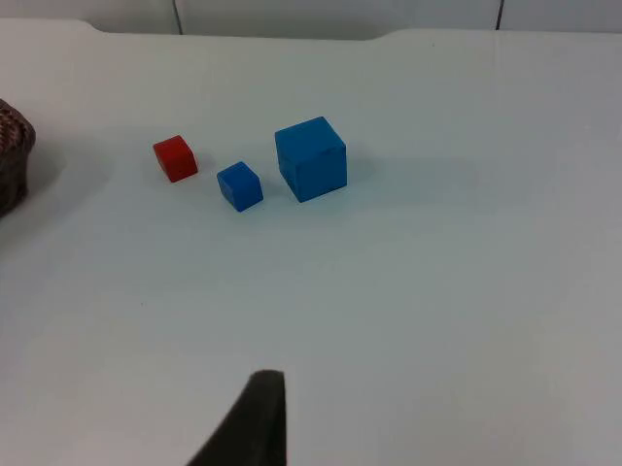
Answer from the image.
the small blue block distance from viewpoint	52.7 centimetres
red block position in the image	(175, 158)
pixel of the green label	no green label in this image
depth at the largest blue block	51.3 centimetres
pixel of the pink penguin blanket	not in this picture
